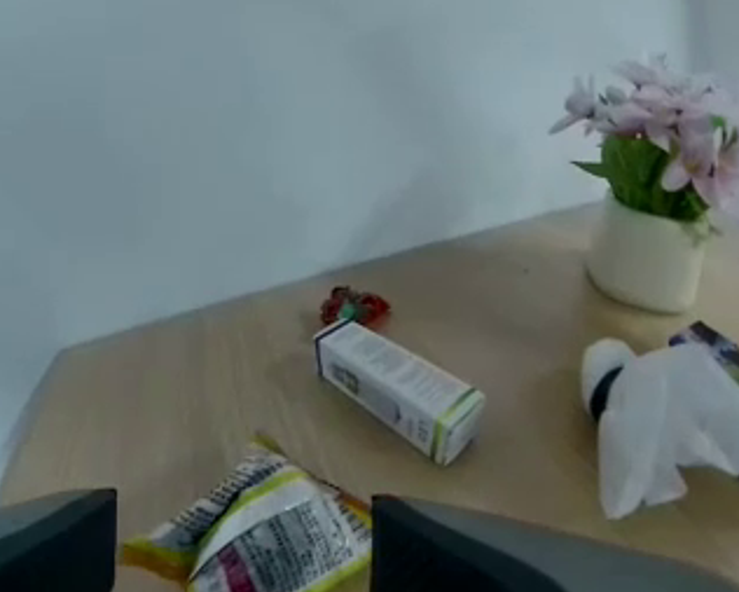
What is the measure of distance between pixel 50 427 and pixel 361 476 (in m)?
0.239

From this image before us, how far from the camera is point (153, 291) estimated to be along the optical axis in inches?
12.18

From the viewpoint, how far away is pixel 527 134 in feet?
1.472

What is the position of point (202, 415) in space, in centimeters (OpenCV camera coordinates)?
(-10.9, 8.1, 20.7)

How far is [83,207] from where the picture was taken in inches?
9.78

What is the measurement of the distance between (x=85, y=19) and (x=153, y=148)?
13.5 cm

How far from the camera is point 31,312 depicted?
0.822 feet

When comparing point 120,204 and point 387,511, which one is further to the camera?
point 120,204

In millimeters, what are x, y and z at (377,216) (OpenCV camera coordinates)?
(11, -88, 395)

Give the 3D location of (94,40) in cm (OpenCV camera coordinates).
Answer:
(-21.4, -23.2, 20.5)

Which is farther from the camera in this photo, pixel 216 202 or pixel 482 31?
pixel 482 31

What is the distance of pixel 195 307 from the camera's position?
0.335 metres

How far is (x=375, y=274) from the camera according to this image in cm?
37.5

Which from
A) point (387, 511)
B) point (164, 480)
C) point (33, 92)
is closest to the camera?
point (387, 511)

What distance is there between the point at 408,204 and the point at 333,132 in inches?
4.65

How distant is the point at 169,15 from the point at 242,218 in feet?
0.663

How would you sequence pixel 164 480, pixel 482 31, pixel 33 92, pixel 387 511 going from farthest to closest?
1. pixel 482 31
2. pixel 33 92
3. pixel 164 480
4. pixel 387 511

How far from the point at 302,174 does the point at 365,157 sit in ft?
0.231

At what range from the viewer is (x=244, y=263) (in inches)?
13.57

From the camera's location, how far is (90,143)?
0.234m

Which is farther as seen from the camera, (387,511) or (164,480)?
(164,480)

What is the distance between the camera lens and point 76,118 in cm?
22.0

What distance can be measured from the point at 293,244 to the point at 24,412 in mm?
399
